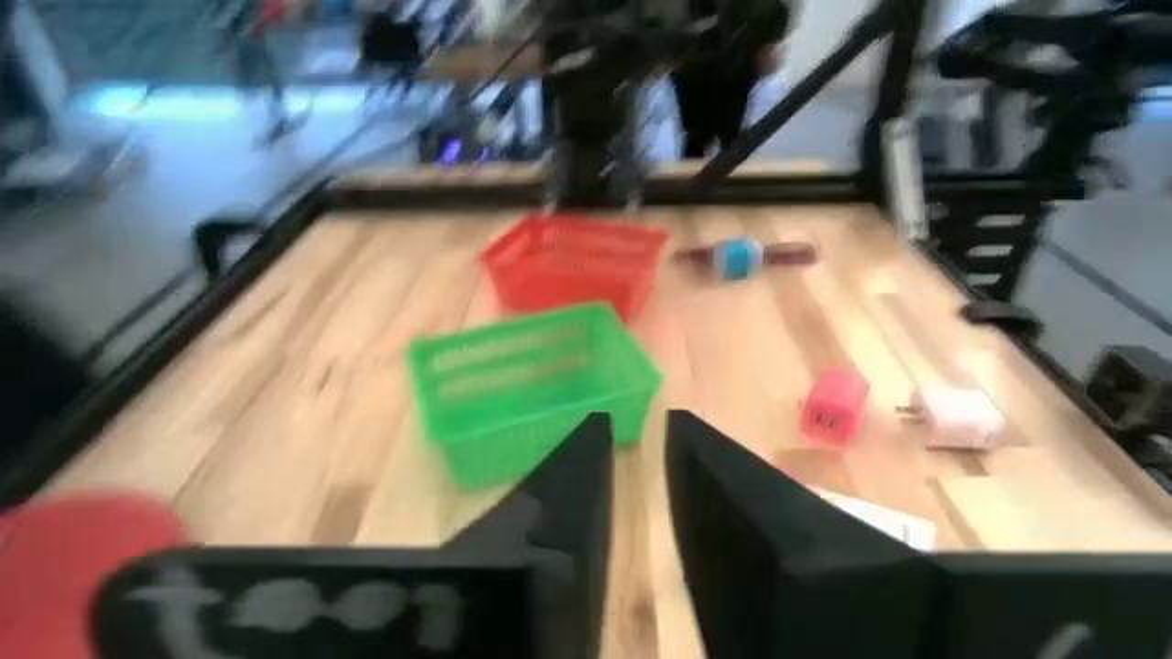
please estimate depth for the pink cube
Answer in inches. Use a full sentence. The camera is separated from the pink cube by 15.7 in.
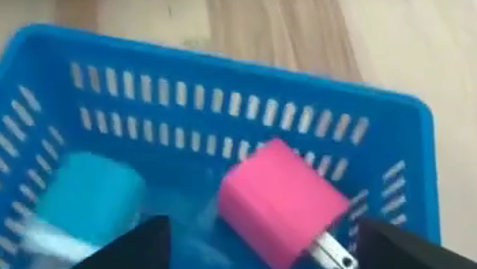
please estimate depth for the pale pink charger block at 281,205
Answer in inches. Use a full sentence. The camera is separated from the pale pink charger block at 281,205 by 6.2 in.
